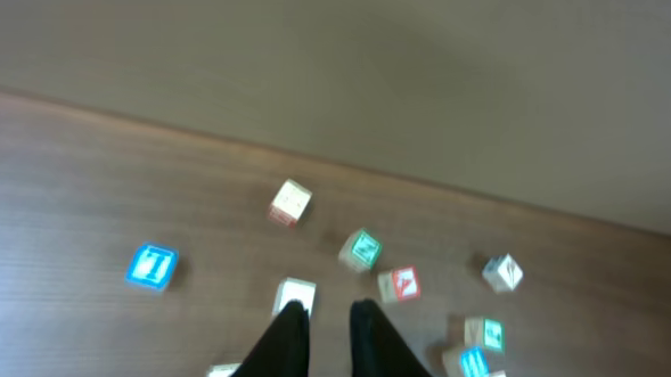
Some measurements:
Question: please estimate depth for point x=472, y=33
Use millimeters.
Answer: 257 mm

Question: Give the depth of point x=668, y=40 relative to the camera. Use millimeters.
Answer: 256 mm

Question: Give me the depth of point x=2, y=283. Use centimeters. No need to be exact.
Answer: 30 cm

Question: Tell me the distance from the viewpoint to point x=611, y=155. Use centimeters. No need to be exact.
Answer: 41 cm

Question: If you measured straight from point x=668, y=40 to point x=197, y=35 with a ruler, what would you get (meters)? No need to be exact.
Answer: 0.33 m

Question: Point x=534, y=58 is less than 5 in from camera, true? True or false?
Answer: false

